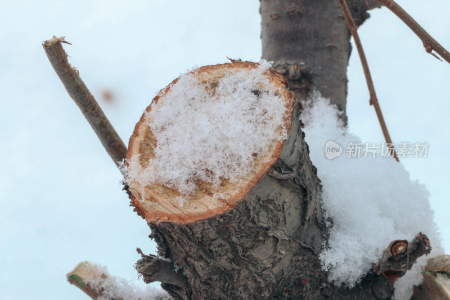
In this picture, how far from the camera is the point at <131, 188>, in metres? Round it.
0.37 m
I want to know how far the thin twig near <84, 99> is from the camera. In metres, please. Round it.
0.40 m
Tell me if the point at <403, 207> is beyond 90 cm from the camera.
no
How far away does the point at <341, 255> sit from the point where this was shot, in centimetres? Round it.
40 cm
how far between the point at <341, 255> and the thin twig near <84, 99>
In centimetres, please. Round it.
20 cm
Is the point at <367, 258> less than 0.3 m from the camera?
no
